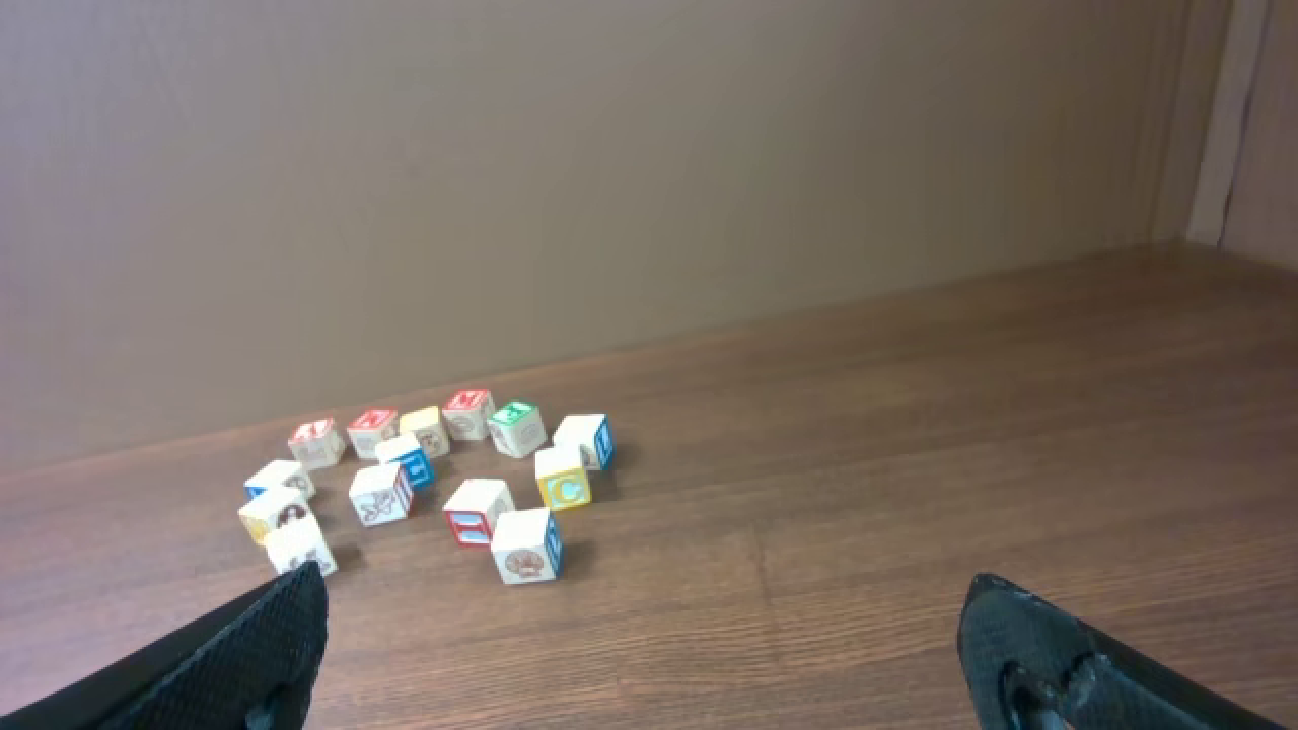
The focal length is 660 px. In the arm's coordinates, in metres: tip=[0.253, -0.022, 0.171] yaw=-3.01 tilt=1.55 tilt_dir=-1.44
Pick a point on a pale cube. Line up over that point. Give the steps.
Pale cube: pixel (380, 493)
Spot straight below the gripper: below the picture
Offset right in the picture ~ -0.215 m
Offset up in the picture ~ 0.294 m
Picture right, in the arm's axes = (cos(yaw), sin(yaw)) = (cos(-3.01), sin(-3.01)) = (-0.991, -0.131)
Picture up, in the arm's axes = (-sin(yaw), cos(yaw)) = (0.131, -0.991)
Move = offset right * picture right + offset up * picture up = -0.215 * (-0.991, -0.131) + 0.294 * (0.131, -0.991) = (0.252, -0.263) m
New position = tip + move = (0.253, -0.022) + (0.252, -0.263) = (0.505, -0.285) m
Length of the move = sqrt(0.252**2 + (-0.263)**2) = 0.364 m
Lined up to begin with (within 0.02 m)? 0.364 >= 0.02, so no
